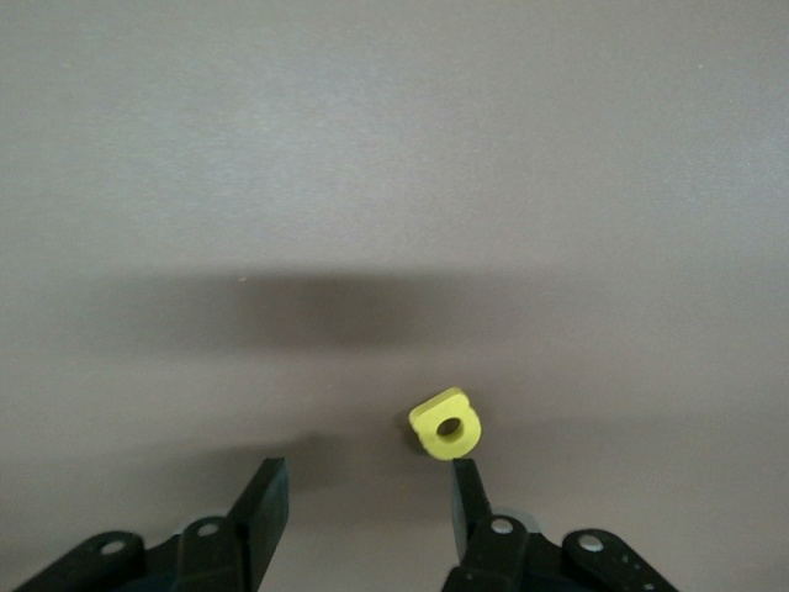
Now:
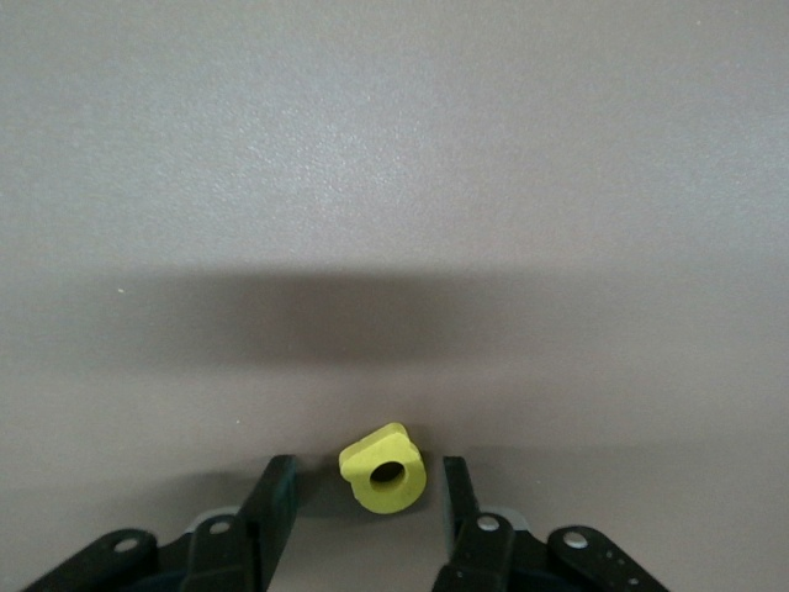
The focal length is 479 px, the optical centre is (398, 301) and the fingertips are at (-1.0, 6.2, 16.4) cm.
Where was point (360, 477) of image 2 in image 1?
[428, 430]
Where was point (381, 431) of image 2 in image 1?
[445, 393]
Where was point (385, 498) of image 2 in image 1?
[448, 447]
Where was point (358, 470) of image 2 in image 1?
[426, 425]
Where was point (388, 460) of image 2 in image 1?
[451, 416]
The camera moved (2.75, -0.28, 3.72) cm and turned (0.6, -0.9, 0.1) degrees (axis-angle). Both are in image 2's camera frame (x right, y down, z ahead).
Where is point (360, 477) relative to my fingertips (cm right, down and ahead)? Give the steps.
Same point in image 1: (428, 430)
Lens distortion: small
With the camera's turn undone = (428, 430) rotated by (-0.6, 0.9, -0.1) degrees = (436, 435)
Shift in x = 436 - 360 = 76 px
Pixels from centre = 436 - 398 = 38 px
Depth = (focal length * move right - pixels from centre * move ahead) / shift = (479 * 2.75 - 38 * 3.72) / 76 = (1317.25 - 141.36) / 76 = 1175.89 / 76 = 15.5 cm
Right of the camera = (x - centre x) * depth / focal length = (360 - 398) * 15.5 / 479 = -1.2 cm
Down from the camera = (y - centre y) * depth / focal length = (477 - 301) * 15.5 / 479 = 5.7 cm
From the fingertips = (right, down, depth) - fingertips = (-1.2, 5.7, 15.5) - (-1.0, 6.2, 16.4) = (-0.2, -0.5, -0.9) cm
Between the fingers? yes
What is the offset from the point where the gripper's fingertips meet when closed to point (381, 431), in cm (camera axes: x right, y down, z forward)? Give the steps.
Same point in image 1: (445, 393)
Lens distortion: small
With the camera's turn undone = (445, 393) rotated by (-0.6, 0.9, -0.1) degrees = (453, 398)
Shift in x = 453 - 381 = 72 px
Pixels from centre = 453 - 398 = 55 px
Depth = (focal length * move right - pixels from centre * move ahead) / shift = (479 * 2.75 - 55 * 3.72) / 72 = (1317.25 - 204.6) / 72 = 1112.65 / 72 = 15.5 cm
Right of the camera = (x - centre x) * depth / focal length = (381 - 398) * 15.5 / 479 = -0.6 cm
Down from the camera = (y - centre y) * depth / focal length = (431 - 301) * 15.5 / 479 = 4.2 cm
From the fingertips = (right, down, depth) - fingertips = (-0.6, 4.2, 15.5) - (-1.0, 6.2, 16.4) = (0.4, -2.0, -0.9) cm
Between the fingers? no
